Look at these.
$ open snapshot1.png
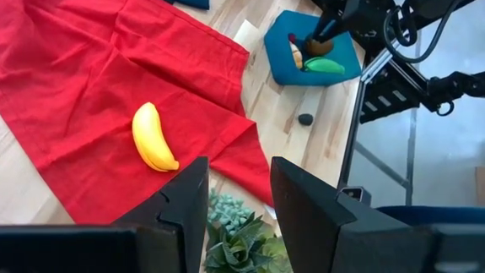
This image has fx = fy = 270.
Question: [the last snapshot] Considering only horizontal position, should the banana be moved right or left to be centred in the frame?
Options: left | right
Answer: right

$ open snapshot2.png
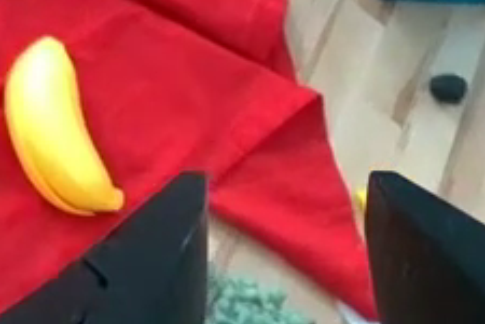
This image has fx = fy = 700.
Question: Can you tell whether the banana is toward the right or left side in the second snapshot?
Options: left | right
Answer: left

